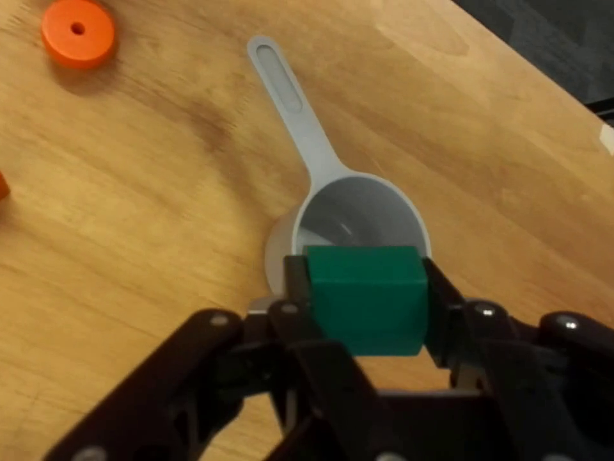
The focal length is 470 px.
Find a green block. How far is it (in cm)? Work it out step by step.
Pixel: (368, 279)
Edge pixels: (367, 247), (367, 355)
Size in the image = 355 - 247 = 108 px
True size ≈ 3.6 cm
Distance from the camera = focal length * true size / size in the image = 470 * 3.6 / 108 = 15.7 cm
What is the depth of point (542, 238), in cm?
38.5
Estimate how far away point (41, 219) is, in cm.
24.3
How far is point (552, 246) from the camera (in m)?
0.387
